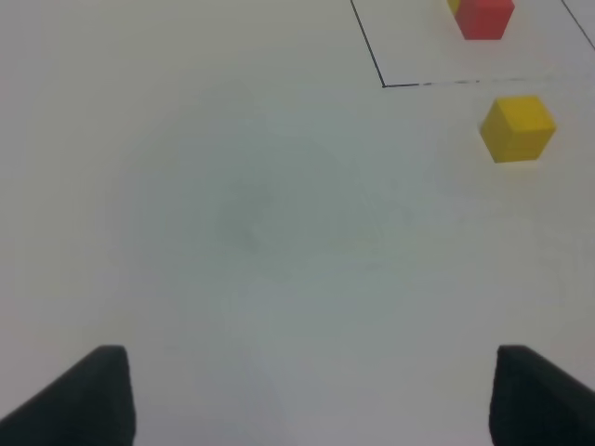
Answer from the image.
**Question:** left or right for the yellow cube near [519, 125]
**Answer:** right

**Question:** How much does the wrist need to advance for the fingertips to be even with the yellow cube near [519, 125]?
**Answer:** approx. 13.9 in

